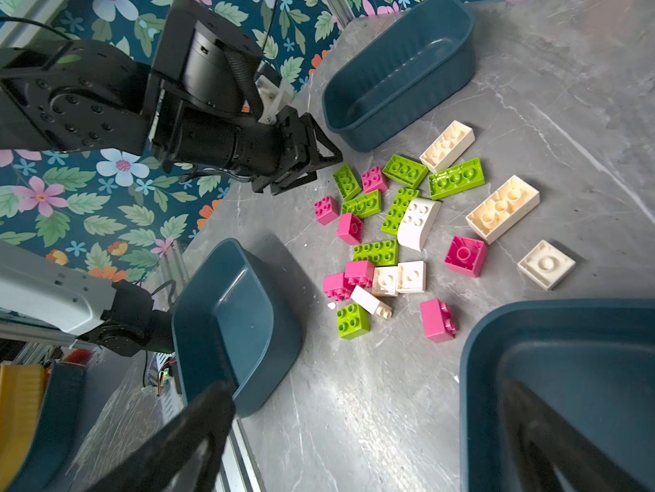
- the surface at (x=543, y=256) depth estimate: 22.7 centimeters
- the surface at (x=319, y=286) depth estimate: 40.6 centimeters
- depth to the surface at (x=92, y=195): 69.2 centimeters
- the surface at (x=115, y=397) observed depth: 62.8 centimeters
